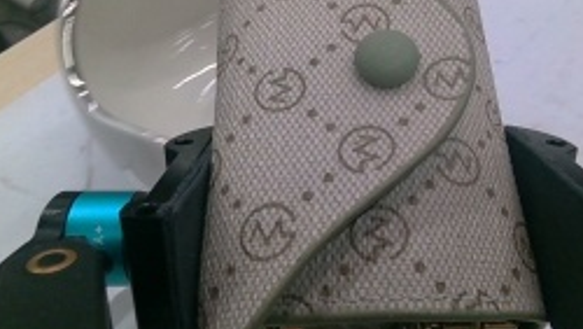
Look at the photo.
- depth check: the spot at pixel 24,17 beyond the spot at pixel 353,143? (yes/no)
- yes
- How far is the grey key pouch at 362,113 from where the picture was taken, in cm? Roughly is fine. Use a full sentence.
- The grey key pouch at 362,113 has a depth from the camera of 7 centimeters.
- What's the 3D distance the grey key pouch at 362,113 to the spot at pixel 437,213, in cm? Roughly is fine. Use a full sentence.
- The direct distance between the grey key pouch at 362,113 and the spot at pixel 437,213 works out to 2 centimeters.
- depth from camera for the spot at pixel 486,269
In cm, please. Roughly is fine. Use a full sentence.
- By my estimate, the spot at pixel 486,269 is 7 centimeters from the camera.
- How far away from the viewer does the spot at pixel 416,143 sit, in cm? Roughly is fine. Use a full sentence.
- Seen from the camera, the spot at pixel 416,143 lies at a depth of 7 centimeters.
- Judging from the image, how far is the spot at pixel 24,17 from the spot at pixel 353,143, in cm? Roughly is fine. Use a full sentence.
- Taking depth into account, the spot at pixel 24,17 and the spot at pixel 353,143 are 155 centimeters apart.
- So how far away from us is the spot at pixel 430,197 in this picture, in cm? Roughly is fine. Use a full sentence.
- In this image, the depth of the spot at pixel 430,197 is roughly 7 centimeters.
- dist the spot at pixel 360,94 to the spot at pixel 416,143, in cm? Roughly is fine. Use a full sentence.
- The spot at pixel 360,94 and the spot at pixel 416,143 sit about 1 centimeter from each other.
